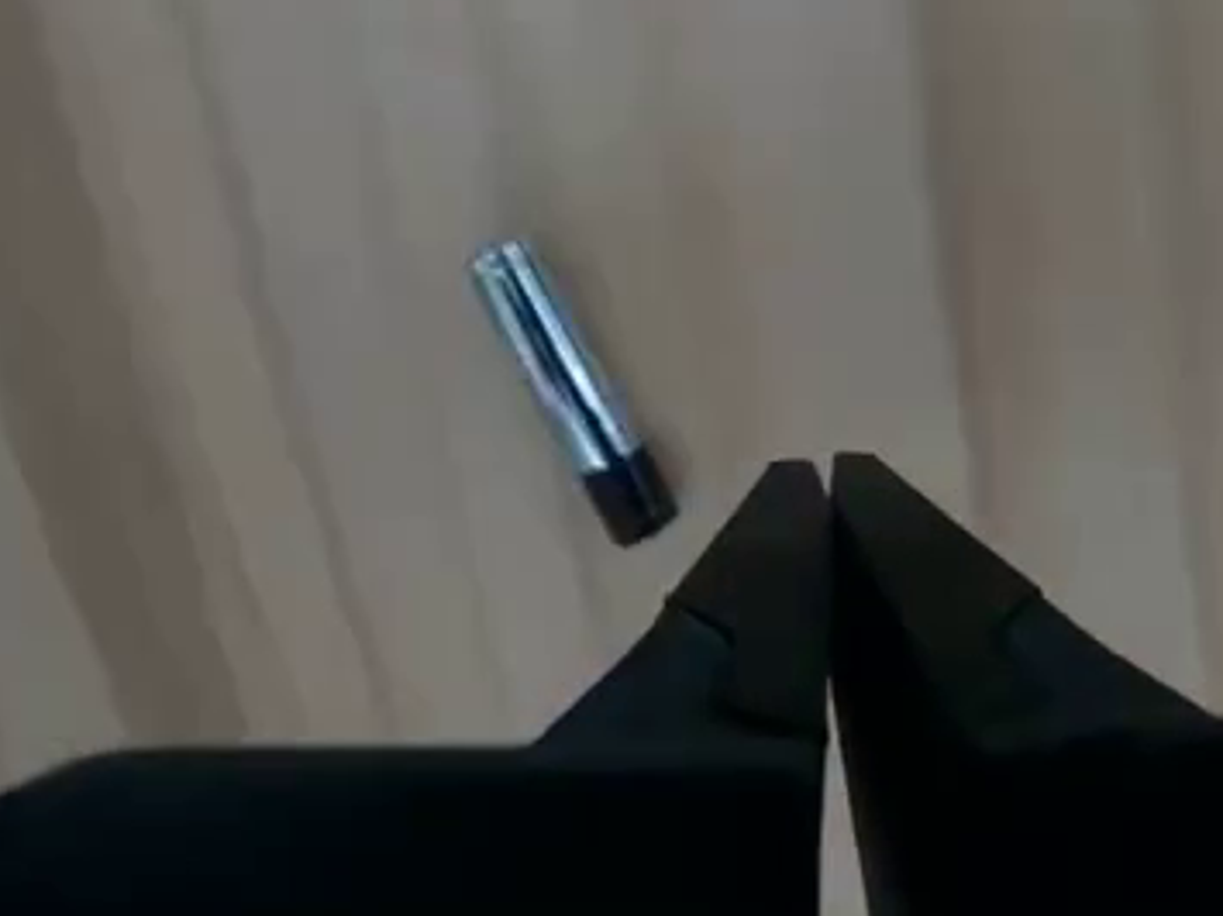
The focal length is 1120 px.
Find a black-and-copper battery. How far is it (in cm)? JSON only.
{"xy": [608, 452], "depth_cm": 15.4}
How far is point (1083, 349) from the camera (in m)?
0.143
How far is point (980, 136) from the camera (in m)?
0.139
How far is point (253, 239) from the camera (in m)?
0.159
